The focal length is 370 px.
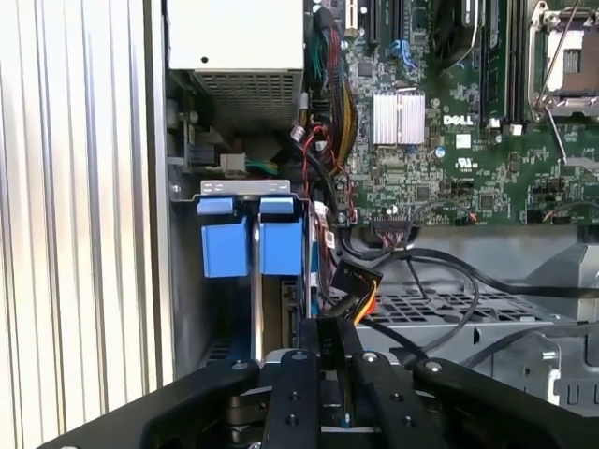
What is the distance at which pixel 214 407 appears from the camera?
9.9 cm

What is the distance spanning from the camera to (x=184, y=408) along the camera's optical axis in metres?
0.090

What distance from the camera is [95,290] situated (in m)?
0.351

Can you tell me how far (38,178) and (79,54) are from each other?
11.9 centimetres

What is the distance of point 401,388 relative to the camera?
0.310ft

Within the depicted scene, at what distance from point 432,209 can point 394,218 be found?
0.036 metres

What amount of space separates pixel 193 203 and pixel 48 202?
0.236 meters

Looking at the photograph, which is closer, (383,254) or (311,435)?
(311,435)

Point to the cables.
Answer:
(429, 253)

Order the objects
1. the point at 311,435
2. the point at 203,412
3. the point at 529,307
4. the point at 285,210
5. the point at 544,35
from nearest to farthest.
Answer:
1. the point at 311,435
2. the point at 203,412
3. the point at 285,210
4. the point at 529,307
5. the point at 544,35

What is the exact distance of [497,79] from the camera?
0.987ft

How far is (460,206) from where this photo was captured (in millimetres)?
323

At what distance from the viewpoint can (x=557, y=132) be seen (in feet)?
0.976

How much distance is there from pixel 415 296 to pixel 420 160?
12.0 cm

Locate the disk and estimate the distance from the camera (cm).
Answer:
[281, 249], 18.6 cm

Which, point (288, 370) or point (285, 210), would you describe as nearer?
point (288, 370)

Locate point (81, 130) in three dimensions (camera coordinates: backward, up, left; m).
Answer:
(-0.337, 0.091, 0.201)

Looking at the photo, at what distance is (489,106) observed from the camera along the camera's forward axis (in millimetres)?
309

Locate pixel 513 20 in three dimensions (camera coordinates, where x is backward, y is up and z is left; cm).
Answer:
(-31.4, 17.9, -18.3)
